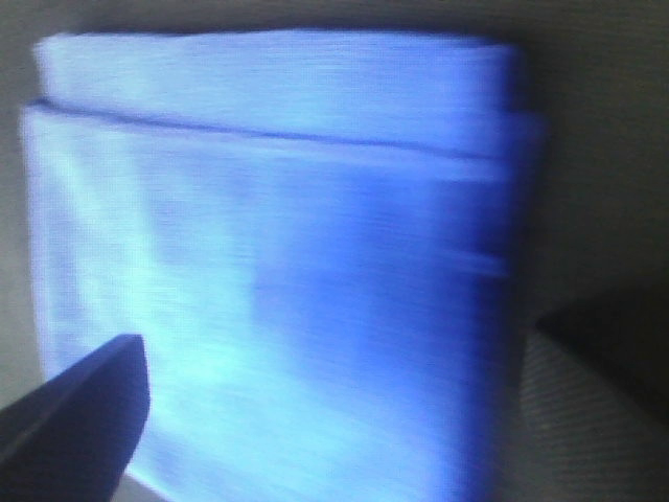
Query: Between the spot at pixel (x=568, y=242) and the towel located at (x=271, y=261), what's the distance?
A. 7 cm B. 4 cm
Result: A
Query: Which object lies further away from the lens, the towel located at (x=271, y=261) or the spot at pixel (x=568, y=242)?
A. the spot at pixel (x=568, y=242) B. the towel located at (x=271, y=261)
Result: B
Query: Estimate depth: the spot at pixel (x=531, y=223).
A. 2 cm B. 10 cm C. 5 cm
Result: B
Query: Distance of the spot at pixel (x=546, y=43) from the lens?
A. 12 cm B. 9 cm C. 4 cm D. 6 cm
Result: B
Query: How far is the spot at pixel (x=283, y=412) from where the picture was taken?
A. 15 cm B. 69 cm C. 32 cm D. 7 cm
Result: A
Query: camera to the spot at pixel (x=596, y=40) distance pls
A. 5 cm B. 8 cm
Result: B
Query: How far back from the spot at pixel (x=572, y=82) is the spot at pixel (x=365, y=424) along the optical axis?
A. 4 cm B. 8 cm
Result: A
